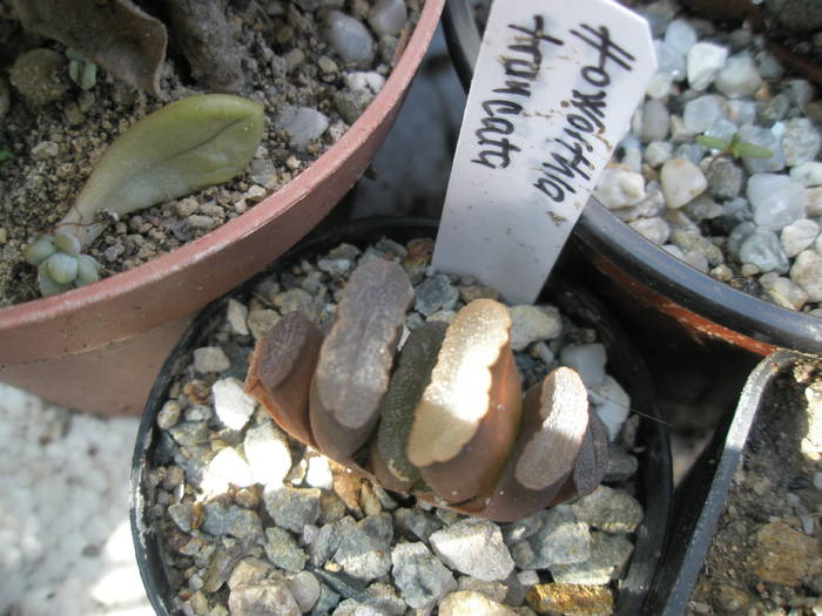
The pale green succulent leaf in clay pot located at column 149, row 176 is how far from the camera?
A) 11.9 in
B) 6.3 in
B) 6.3 in
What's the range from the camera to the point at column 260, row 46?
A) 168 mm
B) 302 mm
A) 168 mm
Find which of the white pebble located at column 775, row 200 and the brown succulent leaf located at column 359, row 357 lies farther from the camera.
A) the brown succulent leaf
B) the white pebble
B) the white pebble
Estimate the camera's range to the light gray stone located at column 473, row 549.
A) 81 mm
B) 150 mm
B) 150 mm
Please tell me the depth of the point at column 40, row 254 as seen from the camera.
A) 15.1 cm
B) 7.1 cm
A) 15.1 cm
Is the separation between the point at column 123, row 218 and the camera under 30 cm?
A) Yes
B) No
A) Yes
